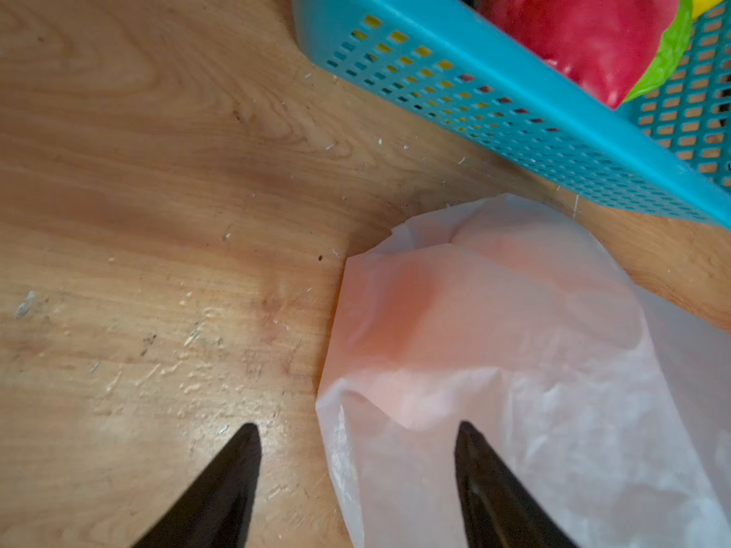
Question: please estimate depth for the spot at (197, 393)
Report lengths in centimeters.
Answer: 16.3

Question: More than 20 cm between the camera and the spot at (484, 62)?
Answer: no

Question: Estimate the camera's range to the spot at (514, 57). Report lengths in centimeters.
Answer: 9.0

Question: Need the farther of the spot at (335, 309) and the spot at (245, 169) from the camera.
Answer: spot at (335, 309)

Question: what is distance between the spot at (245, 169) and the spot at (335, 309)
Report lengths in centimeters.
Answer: 9.0

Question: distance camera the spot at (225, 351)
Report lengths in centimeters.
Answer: 16.6

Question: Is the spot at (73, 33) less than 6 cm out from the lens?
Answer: no

